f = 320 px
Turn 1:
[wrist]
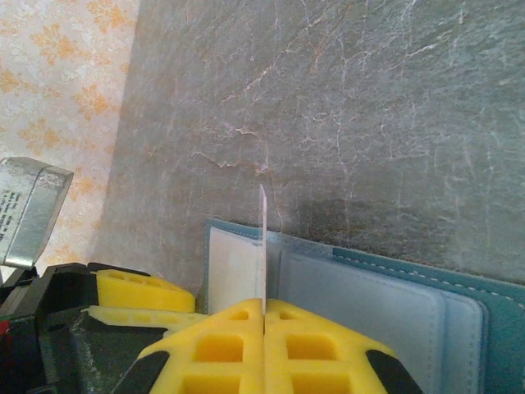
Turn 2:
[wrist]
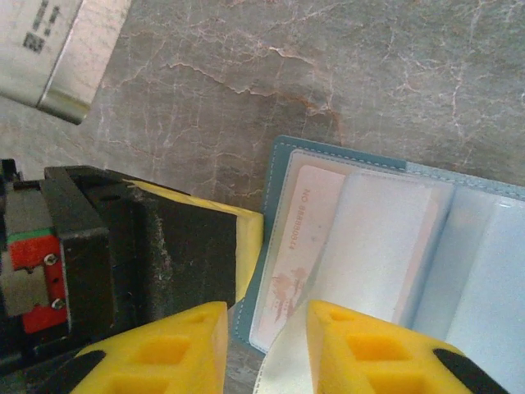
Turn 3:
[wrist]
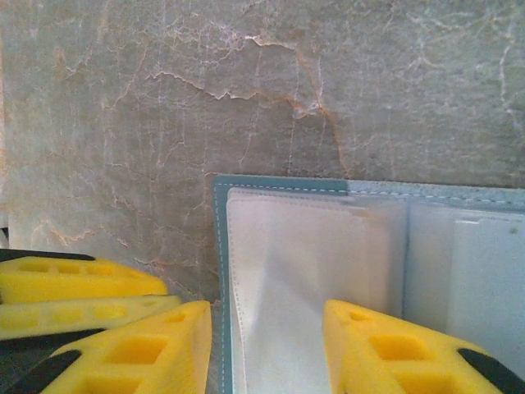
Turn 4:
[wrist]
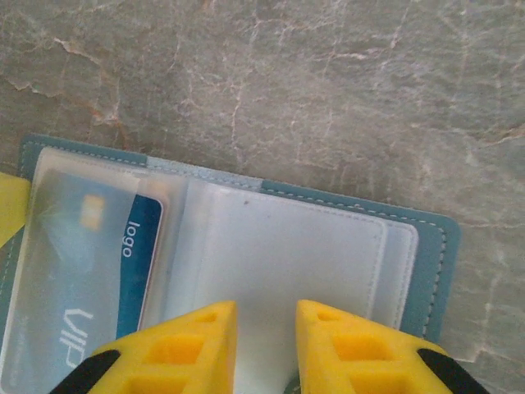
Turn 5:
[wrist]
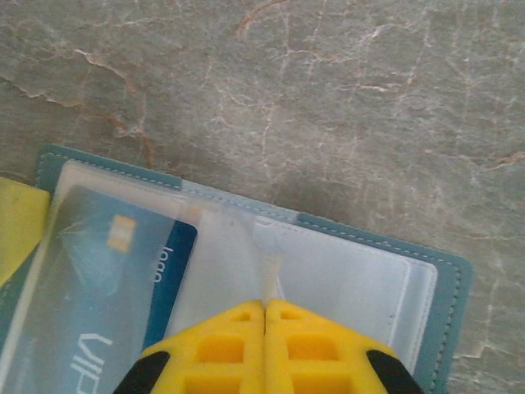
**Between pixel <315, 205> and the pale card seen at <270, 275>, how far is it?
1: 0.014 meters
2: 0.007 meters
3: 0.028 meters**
3: 0.028 meters

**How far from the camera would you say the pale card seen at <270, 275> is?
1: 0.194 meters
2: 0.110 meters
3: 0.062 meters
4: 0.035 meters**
2: 0.110 meters

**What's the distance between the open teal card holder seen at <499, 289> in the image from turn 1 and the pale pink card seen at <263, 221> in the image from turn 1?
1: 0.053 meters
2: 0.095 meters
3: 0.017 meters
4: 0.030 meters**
2: 0.095 meters

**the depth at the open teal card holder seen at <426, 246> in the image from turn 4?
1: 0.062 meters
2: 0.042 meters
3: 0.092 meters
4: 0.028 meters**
3: 0.092 meters

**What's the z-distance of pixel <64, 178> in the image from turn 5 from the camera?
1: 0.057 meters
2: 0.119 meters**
2: 0.119 meters

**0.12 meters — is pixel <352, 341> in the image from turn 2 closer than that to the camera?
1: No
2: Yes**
2: Yes

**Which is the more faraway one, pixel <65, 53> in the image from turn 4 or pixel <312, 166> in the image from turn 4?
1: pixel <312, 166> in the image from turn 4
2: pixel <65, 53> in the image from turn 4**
2: pixel <65, 53> in the image from turn 4

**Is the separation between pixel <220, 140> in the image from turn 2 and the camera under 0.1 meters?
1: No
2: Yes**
1: No

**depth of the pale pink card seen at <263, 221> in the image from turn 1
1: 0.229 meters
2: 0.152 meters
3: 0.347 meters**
2: 0.152 meters

